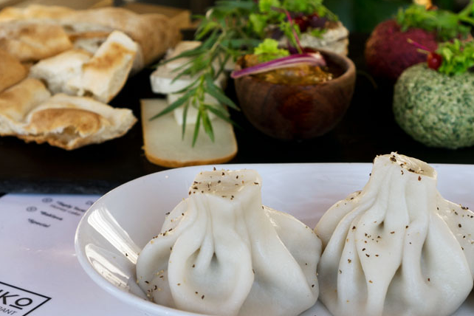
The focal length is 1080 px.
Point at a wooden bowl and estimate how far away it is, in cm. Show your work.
Location: (298, 102)
Opposite edges: (244, 112), (352, 91)
Size in pixels = √((352 − 244)² + (112 − 91)²) = 110 px
Actual size ≈ 6.8 cm
Distance = focal length × actual size ÷ size in pixels = 1080 × 6.8 ÷ 110 = 66.8 cm
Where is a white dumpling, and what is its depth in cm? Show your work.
Location: (231, 253)
Opposite edges: (148, 242), (316, 265)
Size in pixels = √((316 − 148)² + (265 − 242)²) = 170 px
Actual size ≈ 7.9 cm
Distance = focal length × actual size ÷ size in pixels = 1080 × 7.9 ÷ 170 = 50.2 cm
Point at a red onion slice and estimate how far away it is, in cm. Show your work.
Location: (282, 63)
Opposite edges: (229, 74), (323, 57)
Size in pixels = √((323 − 229)² + (74 − 57)²) = 96 px
Actual size ≈ 5.8 cm
Distance = focal length × actual size ÷ size in pixels = 1080 × 5.8 ÷ 96 = 65.2 cm
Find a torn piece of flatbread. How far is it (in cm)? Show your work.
Location: (74, 122)
Opposite edges: (18, 134), (134, 119)
Size in pixels = √((134 − 18)² + (134 − 119)²) = 117 px
Actual size ≈ 7.2 cm
Distance = focal length × actual size ÷ size in pixels = 1080 × 7.2 ÷ 117 = 66.5 cm
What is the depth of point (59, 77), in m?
0.708
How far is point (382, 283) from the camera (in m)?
0.502
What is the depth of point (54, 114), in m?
0.658
